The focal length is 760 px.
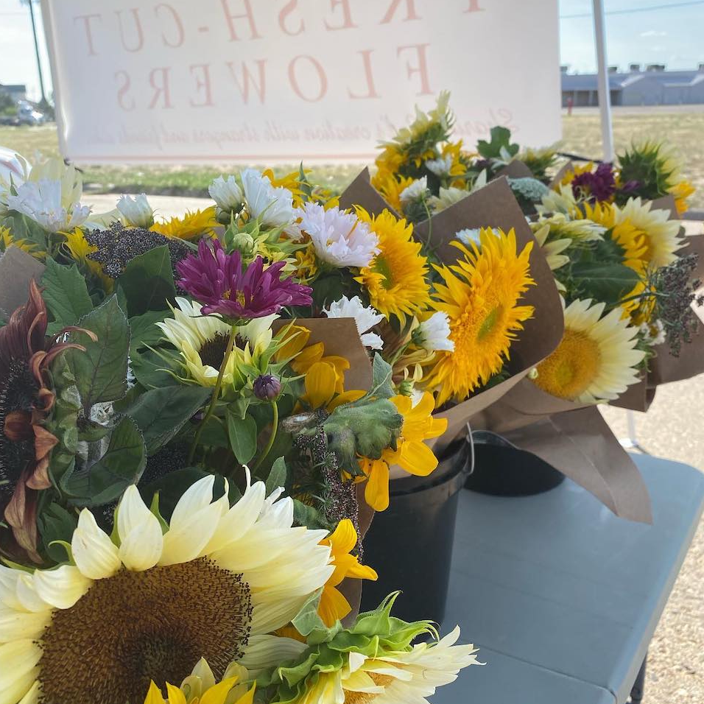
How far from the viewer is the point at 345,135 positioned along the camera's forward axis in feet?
6.31

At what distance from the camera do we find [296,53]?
1.89m

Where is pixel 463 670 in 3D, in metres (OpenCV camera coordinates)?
(0.09, 0.27, 0.63)

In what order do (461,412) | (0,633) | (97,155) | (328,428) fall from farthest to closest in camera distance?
(97,155) > (461,412) > (328,428) > (0,633)

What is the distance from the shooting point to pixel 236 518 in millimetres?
277

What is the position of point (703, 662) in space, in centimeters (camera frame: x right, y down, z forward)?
(64, 57, 138)

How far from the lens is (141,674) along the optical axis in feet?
0.96

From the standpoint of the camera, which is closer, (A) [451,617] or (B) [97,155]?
(A) [451,617]

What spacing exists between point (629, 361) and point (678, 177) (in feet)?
1.24

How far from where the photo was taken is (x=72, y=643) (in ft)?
0.89

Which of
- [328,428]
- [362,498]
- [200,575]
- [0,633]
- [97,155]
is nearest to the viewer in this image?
[0,633]

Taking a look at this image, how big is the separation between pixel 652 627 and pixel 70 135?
2.19 meters

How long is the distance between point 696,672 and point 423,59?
1.38m

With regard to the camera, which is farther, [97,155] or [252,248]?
[97,155]

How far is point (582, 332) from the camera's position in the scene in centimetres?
73

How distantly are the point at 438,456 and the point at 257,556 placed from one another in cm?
33

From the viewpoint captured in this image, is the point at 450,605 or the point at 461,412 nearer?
the point at 461,412

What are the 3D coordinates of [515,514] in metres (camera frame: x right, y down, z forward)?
(0.19, 0.19, 0.89)

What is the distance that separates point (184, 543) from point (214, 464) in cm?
10

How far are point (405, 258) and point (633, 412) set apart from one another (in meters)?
1.85

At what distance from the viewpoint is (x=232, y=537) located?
28 centimetres

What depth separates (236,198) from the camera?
511 mm

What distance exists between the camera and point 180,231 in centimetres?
56
